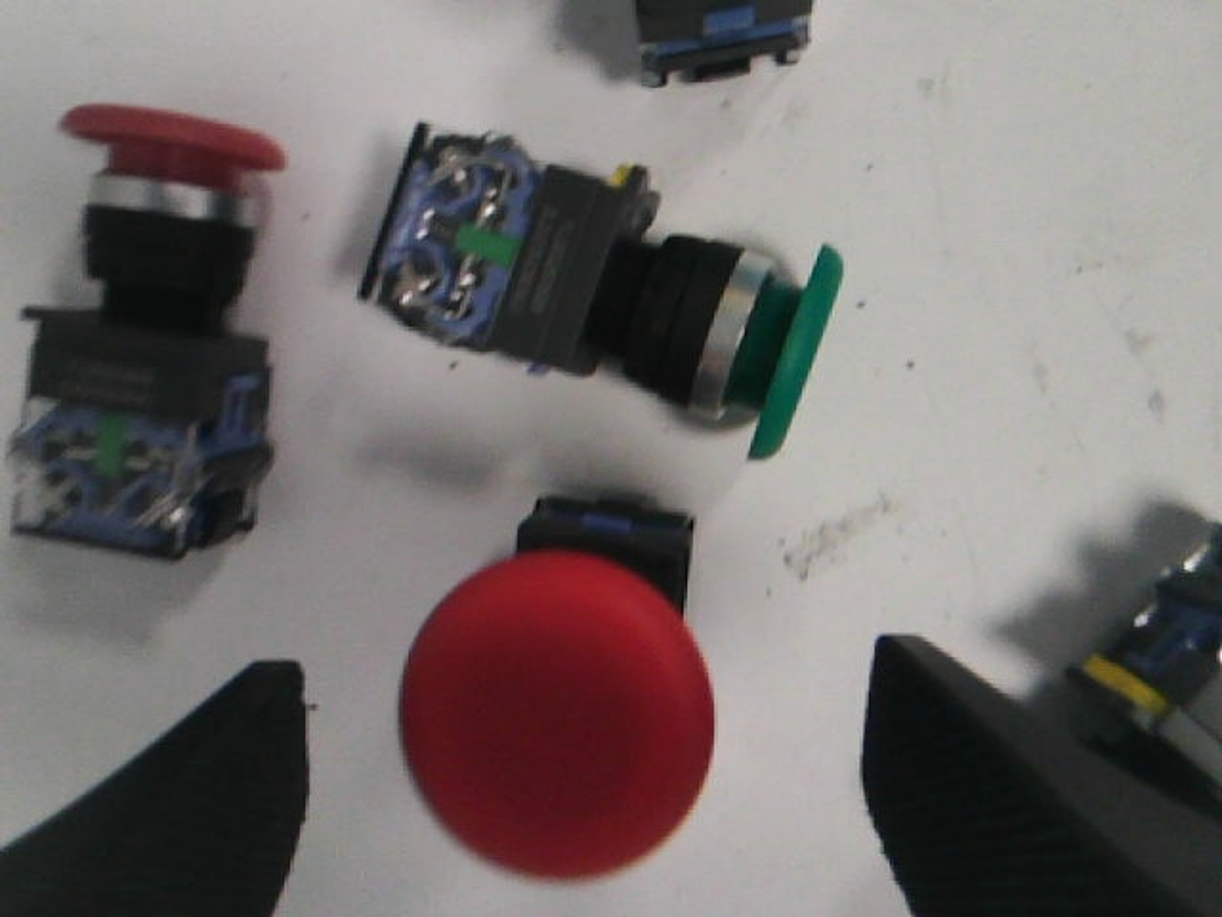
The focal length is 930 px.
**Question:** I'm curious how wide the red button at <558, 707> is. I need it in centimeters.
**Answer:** The red button at <558, 707> is approximately 3.7 cm in width.

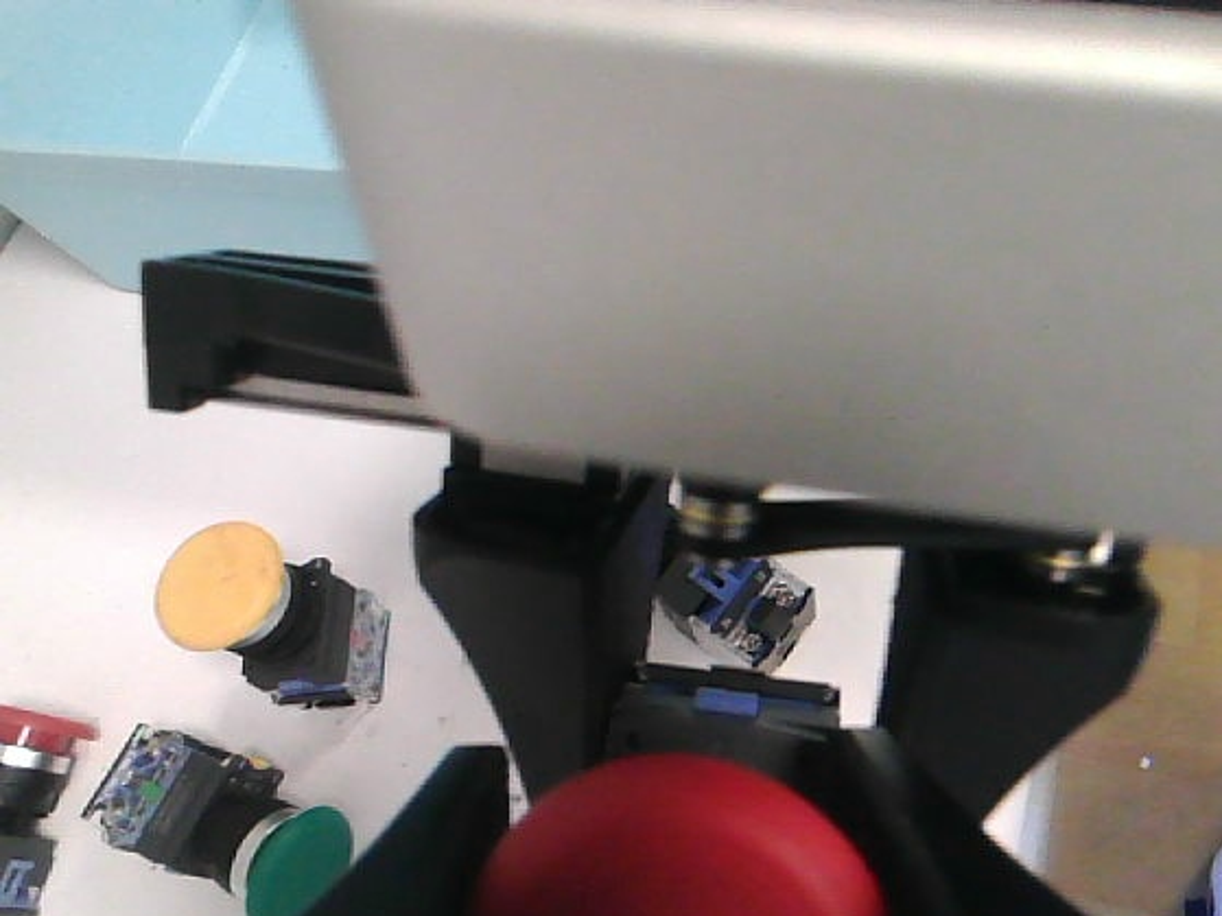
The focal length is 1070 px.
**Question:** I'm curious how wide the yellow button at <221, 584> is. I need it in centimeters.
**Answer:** The yellow button at <221, 584> is approximately 3.6 cm in width.

